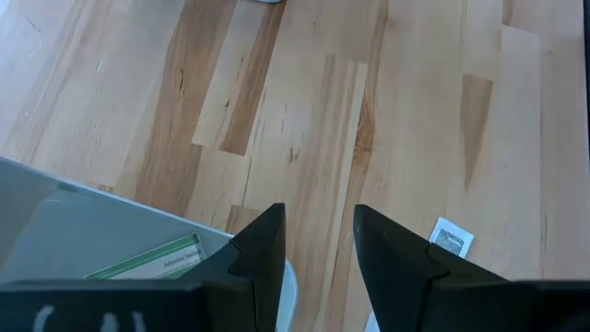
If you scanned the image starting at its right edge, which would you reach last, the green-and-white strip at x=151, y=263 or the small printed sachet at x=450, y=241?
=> The green-and-white strip
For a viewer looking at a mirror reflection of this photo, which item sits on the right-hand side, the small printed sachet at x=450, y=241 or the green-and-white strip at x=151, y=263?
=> The green-and-white strip
